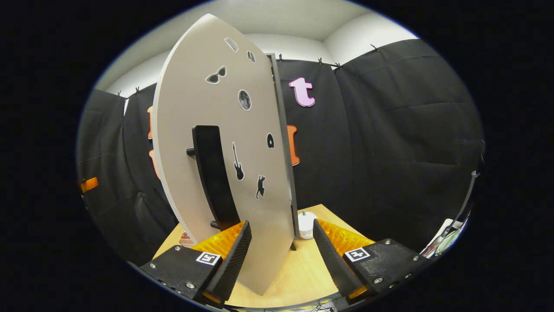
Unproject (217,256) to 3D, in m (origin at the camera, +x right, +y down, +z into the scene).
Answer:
(-0.042, 0.077, 0.067)

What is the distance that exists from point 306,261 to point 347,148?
960 mm

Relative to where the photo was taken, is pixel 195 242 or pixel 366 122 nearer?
pixel 195 242

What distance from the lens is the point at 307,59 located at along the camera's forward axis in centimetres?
88.5

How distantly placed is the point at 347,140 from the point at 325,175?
14.82 inches

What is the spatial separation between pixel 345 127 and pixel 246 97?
1.00 meters

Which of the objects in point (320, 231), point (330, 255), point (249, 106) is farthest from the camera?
point (249, 106)

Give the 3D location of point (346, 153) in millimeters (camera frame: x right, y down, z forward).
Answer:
(564, -58, 1036)

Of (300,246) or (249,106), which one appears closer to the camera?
(249,106)

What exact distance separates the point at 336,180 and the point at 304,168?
32.8 centimetres

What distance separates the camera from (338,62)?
2.997 feet

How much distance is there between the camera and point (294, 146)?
945 millimetres

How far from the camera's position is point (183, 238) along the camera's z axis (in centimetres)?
48.3

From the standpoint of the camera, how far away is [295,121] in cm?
92.4

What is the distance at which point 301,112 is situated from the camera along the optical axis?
3.041 feet

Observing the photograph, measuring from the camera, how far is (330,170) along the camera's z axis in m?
1.03

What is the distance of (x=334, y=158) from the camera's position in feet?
3.35
